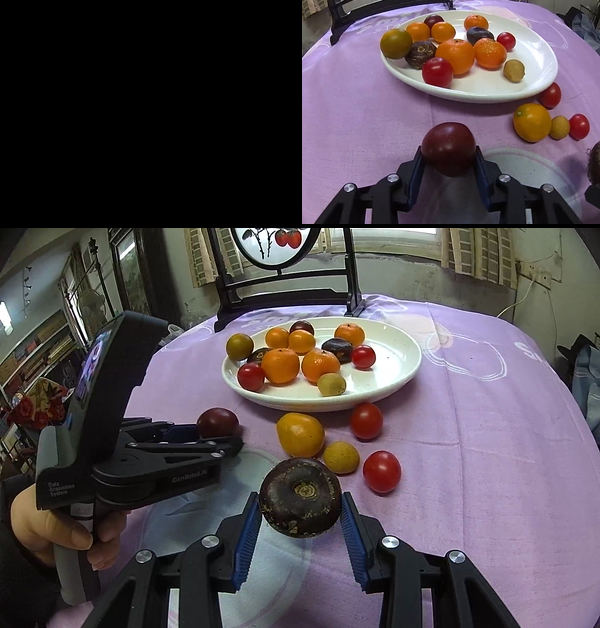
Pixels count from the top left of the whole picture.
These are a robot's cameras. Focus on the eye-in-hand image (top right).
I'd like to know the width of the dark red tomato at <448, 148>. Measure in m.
Around 0.038 m, I'd say.
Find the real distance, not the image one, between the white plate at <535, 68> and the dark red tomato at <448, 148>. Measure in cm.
Straight line: 17.6 cm.
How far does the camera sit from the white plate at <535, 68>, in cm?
It's about 18.1 cm away.
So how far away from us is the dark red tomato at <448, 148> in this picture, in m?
About 0.095 m from the camera.
